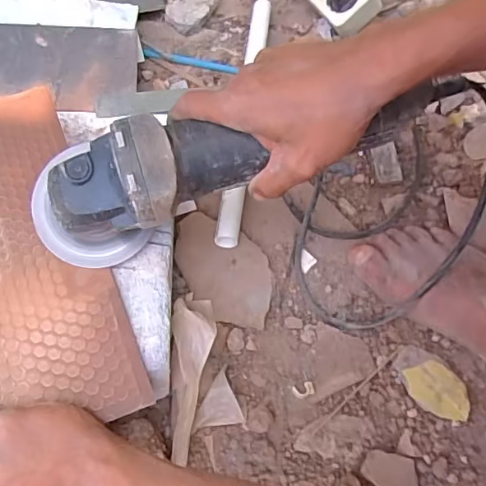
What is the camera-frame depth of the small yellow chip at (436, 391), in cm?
44.8
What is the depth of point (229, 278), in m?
0.490
